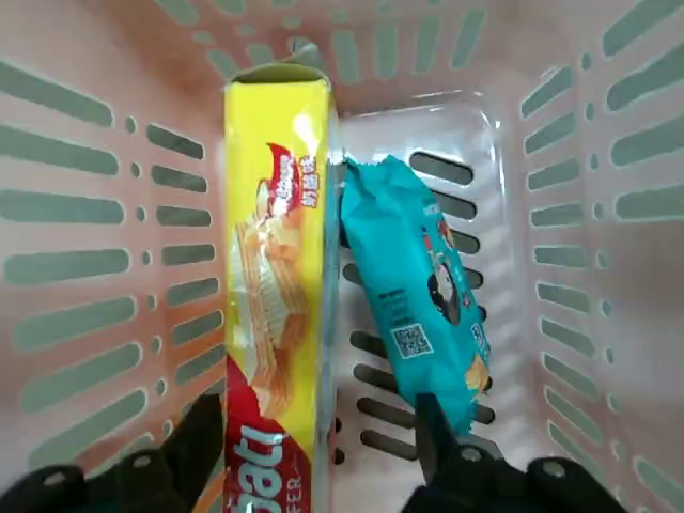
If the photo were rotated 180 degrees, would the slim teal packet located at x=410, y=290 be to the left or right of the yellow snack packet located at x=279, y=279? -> left
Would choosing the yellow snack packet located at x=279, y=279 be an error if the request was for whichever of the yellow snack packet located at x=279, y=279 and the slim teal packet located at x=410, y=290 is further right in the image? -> yes
